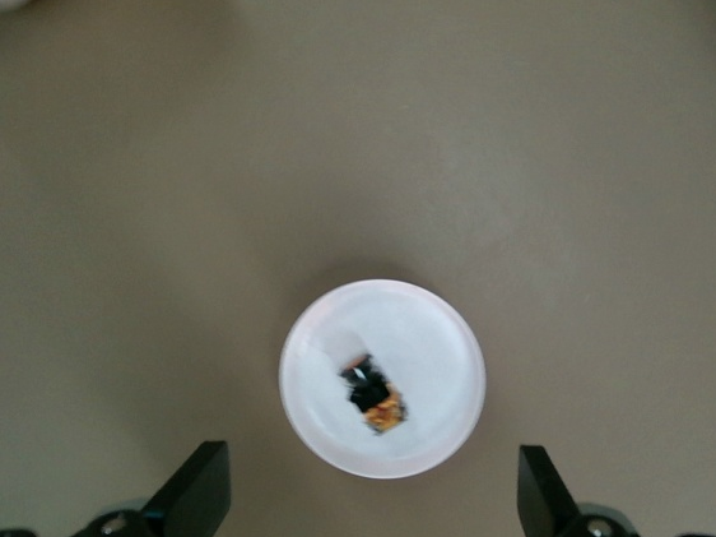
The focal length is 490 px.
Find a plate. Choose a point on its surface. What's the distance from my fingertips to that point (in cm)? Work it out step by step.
Where the fingertips would meet: at (378, 457), depth ≈ 16.4 cm
Plate: at (426, 351), depth ≈ 44.9 cm
Forward = object depth - fingertip depth = 44.9 - 16.4 = 28.5 cm
Right of the fingertips ≈ 2.5 cm
Down from the fingertips ≈ 0.7 cm
Total distance = √(forward² + right² + down²) = √(28.5² + 2.5² + 0.7²) = 28.6 cm
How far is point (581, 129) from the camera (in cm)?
43.1
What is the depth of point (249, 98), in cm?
44.6
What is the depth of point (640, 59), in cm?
42.3
